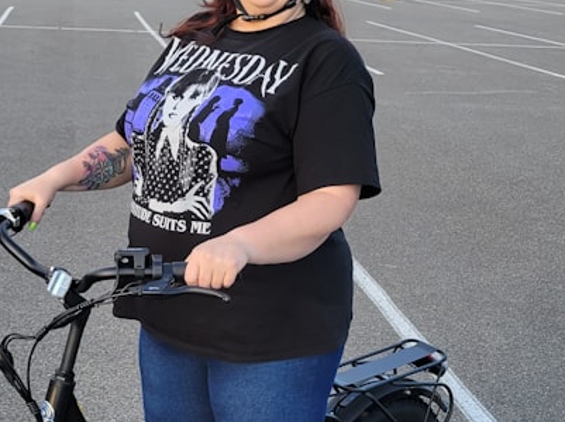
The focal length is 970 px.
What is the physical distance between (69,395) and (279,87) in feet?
2.50

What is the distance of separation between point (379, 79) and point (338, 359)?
38.5 ft

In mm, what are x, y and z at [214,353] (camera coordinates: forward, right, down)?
(2064, -146, 307)

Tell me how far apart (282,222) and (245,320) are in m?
0.26

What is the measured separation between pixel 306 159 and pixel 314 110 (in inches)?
3.8

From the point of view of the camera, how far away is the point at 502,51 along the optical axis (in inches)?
717

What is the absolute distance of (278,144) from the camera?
6.54 feet

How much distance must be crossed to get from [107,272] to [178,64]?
61cm

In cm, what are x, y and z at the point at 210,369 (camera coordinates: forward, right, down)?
(214, -16, 35)

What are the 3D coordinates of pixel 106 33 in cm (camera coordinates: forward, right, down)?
(1710, -306, -306)

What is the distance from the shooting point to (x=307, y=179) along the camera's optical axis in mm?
1928

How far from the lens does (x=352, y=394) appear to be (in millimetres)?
2660

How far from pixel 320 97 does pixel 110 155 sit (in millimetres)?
712

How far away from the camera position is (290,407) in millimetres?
2098

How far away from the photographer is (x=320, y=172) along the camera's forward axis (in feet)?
6.28

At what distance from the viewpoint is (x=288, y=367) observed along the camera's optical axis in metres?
2.07

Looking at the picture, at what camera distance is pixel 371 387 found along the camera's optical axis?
2.71m

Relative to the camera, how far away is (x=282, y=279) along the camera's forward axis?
2054 millimetres
